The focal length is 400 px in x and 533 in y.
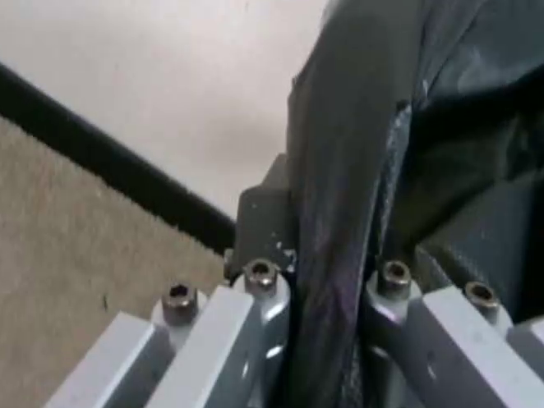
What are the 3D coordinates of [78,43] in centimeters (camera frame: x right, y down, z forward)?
(-23.2, -14.5, 47.1)

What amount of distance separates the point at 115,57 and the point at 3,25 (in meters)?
0.129

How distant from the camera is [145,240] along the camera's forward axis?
0.550 m

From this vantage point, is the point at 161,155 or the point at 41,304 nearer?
the point at 41,304

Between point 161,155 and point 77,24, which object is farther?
point 161,155

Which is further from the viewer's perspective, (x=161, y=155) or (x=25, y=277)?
(x=161, y=155)

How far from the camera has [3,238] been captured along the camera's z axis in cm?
43.2

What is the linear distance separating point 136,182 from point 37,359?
0.722ft

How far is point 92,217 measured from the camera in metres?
0.515

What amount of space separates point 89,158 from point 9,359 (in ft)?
0.738

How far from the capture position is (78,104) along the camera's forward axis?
510 mm

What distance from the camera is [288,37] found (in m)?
0.469

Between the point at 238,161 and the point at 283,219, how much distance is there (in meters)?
0.442

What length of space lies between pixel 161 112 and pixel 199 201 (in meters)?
0.115

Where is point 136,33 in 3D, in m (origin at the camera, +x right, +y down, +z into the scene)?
(-0.160, -0.151, 0.466)

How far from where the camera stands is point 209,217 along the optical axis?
596 mm

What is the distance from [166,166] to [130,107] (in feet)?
0.259

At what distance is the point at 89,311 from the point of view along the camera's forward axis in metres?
0.449

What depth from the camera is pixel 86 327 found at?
1.438ft

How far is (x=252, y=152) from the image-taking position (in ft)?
1.795

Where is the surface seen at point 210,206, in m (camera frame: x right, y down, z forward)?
(-0.090, 0.002, 0.590)
